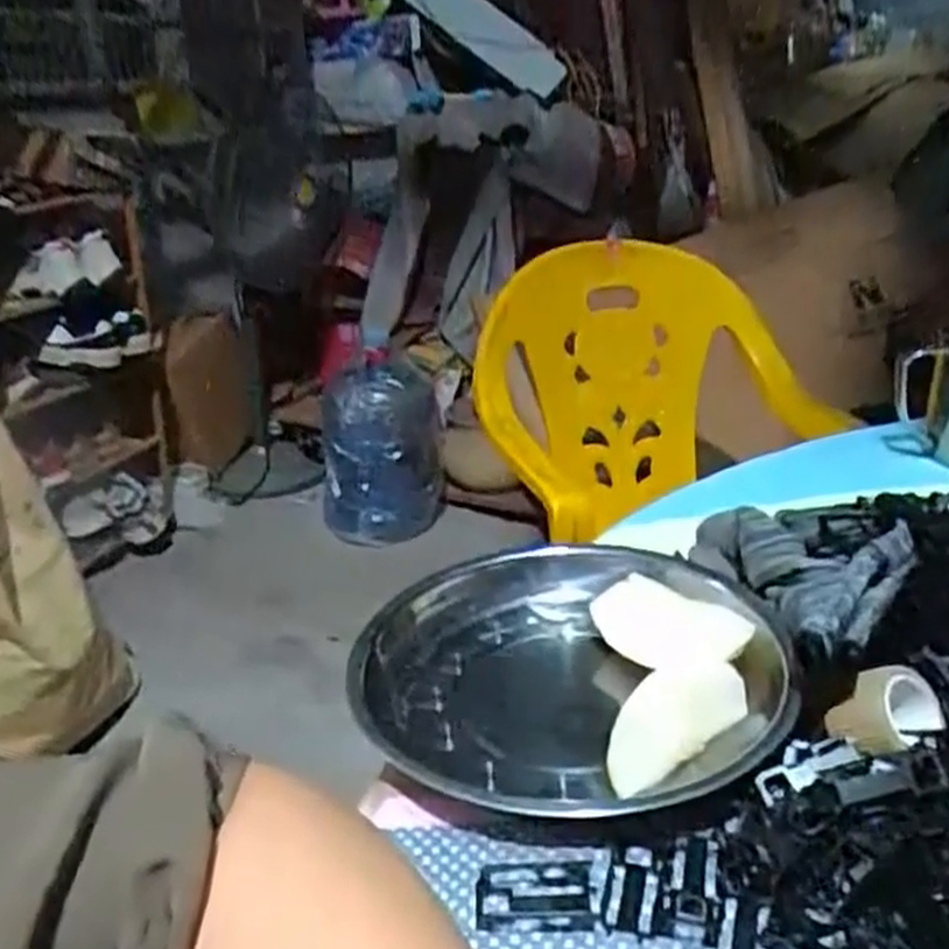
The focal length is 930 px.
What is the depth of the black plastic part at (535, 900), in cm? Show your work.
Opposite edges: (475, 898), (589, 895)
True size ≈ 3.8 cm
Size in the image = sqrt((589 - 475)^2 + (898 - 895)^2) = 114 px
Depth = focal length * true size / size in the image = 930 * 3.8 / 114 = 31.0 cm
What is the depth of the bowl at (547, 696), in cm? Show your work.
Opposite edges: (347, 679), (798, 679)
True size ≈ 19.3 cm
Size in the image = 798 - 347 = 451 px
Depth = focal length * true size / size in the image = 930 * 19.3 / 451 = 39.8 cm
